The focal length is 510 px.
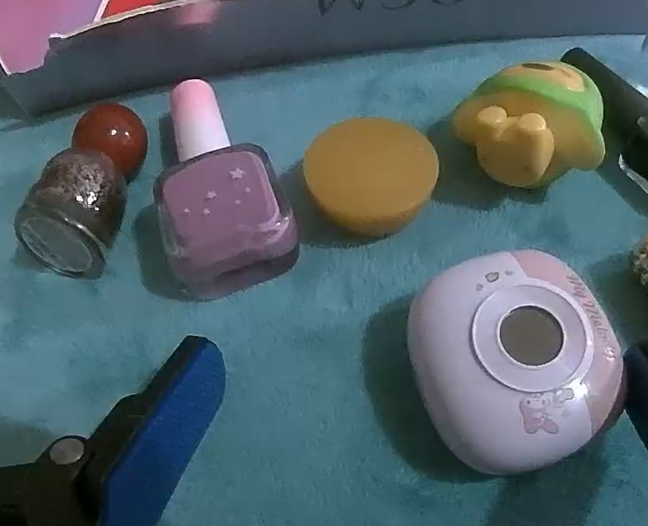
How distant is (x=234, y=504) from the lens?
10.7 centimetres

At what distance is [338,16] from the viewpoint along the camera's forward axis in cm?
16.5

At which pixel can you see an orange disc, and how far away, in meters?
(371, 177), 0.135 meters

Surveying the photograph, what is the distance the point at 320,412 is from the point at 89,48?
14.0 cm

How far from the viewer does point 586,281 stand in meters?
0.129

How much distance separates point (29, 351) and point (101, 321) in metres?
0.026

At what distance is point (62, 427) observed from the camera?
0.118 meters

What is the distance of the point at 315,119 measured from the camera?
170 millimetres

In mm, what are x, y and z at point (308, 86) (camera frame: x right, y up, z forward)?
(-7, 65, 181)

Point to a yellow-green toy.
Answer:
(529,130)

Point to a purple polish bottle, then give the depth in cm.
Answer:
[222, 203], 13.0 cm

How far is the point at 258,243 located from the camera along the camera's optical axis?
128 mm

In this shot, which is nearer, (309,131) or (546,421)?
(546,421)

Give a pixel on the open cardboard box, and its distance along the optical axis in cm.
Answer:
(340, 23), 17.0 cm

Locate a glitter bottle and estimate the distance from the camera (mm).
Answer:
(72, 203), 128 mm

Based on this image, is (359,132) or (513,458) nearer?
(513,458)

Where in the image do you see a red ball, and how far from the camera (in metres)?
(110,138), 0.146 metres

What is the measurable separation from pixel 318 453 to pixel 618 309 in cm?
8.8

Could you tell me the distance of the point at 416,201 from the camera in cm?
13.1

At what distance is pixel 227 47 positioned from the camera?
171 millimetres

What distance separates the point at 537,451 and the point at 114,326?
0.361ft

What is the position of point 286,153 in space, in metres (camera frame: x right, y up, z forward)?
(-0.013, 0.035, 0.163)
